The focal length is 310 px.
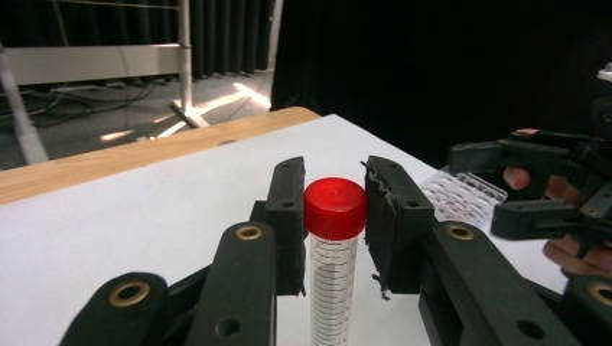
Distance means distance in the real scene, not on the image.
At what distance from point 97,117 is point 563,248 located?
1936mm

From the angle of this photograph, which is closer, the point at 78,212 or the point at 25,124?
the point at 78,212

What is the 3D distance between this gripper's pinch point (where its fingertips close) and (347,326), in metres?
0.06

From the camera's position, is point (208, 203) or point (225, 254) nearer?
point (225, 254)

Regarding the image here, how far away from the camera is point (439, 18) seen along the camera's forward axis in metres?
0.99

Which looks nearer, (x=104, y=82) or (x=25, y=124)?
(x=25, y=124)

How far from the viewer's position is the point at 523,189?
0.828 ft

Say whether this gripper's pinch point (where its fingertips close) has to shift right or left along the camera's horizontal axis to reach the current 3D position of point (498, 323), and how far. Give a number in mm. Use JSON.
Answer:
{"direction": "right", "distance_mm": 20}

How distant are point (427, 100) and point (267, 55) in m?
1.86

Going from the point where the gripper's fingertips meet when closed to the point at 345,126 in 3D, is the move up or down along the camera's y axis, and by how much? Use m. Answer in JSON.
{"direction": "up", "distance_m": 0.105}

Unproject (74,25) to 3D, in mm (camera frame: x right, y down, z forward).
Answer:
(-1181, -758, 1584)

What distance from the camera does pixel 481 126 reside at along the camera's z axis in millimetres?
996

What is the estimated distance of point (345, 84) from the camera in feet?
4.58

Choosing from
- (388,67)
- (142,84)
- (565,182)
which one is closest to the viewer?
(565,182)

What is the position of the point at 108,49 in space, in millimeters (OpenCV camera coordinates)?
(-915, -577, 1444)

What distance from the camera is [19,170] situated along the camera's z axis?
1.296 feet

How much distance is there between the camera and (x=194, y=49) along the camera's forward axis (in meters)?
2.17

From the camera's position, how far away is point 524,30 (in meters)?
0.84

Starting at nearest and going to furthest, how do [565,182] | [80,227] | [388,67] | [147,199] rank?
[565,182] → [80,227] → [147,199] → [388,67]

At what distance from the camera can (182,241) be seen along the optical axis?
32.8cm

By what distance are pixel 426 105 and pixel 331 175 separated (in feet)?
2.57

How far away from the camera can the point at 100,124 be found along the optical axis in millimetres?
1591

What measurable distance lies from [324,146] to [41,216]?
394mm

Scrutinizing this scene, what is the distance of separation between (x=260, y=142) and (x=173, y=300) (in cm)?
47.1

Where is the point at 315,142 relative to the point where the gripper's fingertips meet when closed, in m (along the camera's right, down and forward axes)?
(0.007, -0.064, 0.446)

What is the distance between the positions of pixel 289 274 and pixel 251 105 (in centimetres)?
210.9

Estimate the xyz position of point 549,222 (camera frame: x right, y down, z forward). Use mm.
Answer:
(139, 28, 178)
